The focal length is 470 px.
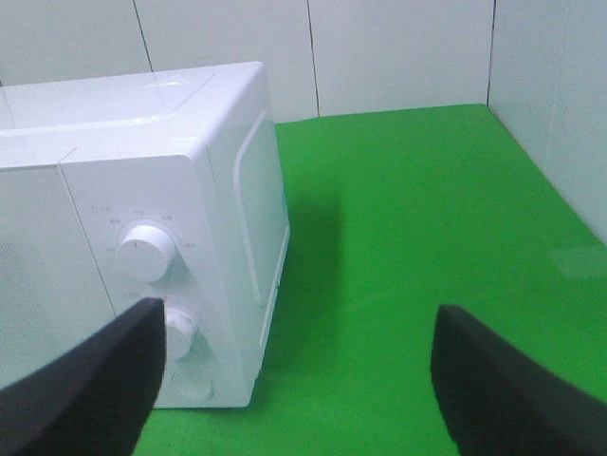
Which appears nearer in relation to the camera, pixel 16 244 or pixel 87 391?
pixel 87 391

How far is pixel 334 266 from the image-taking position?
585 mm

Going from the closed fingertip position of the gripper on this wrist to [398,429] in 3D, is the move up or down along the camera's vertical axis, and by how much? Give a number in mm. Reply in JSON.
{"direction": "down", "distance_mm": 148}

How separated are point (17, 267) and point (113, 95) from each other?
17.8 cm

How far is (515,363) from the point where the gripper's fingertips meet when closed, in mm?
50

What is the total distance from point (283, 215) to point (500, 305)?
26.6cm

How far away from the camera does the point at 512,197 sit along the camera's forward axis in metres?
0.681

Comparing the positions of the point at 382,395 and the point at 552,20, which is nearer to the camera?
the point at 382,395

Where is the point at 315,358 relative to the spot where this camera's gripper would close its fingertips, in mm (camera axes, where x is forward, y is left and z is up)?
(343, -11, -113)

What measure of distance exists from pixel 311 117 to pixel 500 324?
62.9 centimetres

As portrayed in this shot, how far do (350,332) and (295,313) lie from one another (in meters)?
0.066

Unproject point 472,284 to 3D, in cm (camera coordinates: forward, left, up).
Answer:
(53.3, -18.9, -8.3)

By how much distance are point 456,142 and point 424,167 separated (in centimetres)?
11.6

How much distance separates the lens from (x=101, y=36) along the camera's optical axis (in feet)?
3.011

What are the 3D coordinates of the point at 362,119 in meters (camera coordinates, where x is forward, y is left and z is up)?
(1.014, -0.126, 0.195)

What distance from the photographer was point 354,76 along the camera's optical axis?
37.46 inches

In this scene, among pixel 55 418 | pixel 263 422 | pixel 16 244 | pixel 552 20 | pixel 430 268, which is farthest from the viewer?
pixel 552 20

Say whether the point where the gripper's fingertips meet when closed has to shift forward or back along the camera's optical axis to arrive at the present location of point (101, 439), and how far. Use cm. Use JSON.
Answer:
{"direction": "back", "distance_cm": 3.9}

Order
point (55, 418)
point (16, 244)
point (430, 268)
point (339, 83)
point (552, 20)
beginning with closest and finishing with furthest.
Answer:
point (55, 418), point (16, 244), point (430, 268), point (552, 20), point (339, 83)

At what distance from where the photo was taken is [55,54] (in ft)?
3.073

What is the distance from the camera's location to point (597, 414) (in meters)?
0.074

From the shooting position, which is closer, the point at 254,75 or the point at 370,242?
the point at 254,75

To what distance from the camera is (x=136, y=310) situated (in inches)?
4.09

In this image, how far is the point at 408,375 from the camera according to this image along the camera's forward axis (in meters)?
0.436

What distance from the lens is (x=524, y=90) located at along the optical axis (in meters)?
0.782

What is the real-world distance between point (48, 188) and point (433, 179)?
575 mm

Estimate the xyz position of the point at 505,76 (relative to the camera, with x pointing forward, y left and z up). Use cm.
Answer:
(85.6, -36.1, 24.0)
